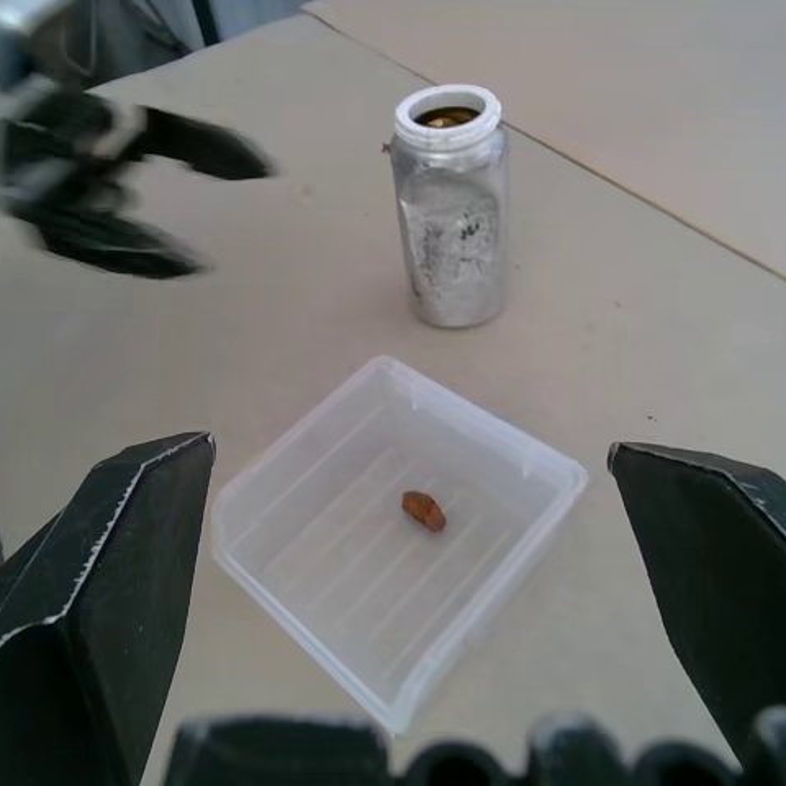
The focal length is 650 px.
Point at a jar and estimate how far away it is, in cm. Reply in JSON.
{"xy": [451, 138], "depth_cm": 27.3}
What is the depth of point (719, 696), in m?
0.08
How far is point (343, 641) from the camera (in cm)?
24.0
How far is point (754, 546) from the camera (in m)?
0.07
